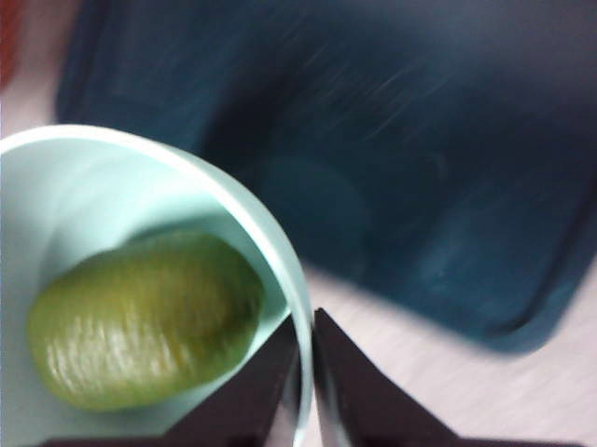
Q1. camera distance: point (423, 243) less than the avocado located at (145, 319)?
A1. no

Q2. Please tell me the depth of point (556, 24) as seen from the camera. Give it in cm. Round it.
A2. Somewhere near 17 centimeters.

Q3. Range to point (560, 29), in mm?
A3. Estimated at 169 millimeters.

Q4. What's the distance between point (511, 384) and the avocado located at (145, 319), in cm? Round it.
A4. About 17 centimeters, straight-line.

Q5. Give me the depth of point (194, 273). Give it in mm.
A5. Looks like 118 millimeters.

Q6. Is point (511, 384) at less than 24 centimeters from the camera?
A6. yes

